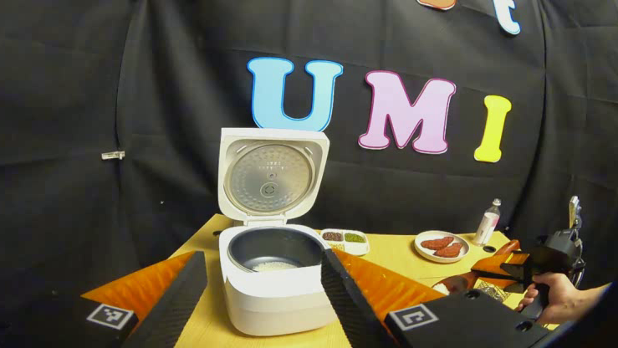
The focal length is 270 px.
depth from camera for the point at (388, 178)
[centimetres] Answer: 94.3
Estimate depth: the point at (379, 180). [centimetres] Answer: 94.6
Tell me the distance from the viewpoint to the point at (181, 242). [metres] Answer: 1.026
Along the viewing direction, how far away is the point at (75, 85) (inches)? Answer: 22.0
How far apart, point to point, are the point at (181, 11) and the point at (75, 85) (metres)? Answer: 0.522
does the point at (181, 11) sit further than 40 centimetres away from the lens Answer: Yes
